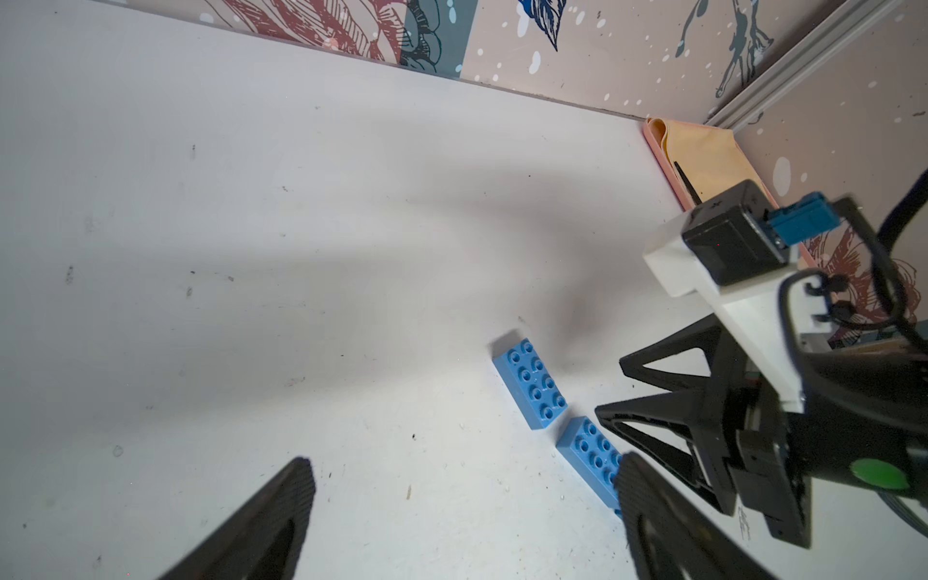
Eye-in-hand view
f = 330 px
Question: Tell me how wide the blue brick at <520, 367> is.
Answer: 3.4 cm.

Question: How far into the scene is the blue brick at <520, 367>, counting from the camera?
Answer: 26.3 cm.

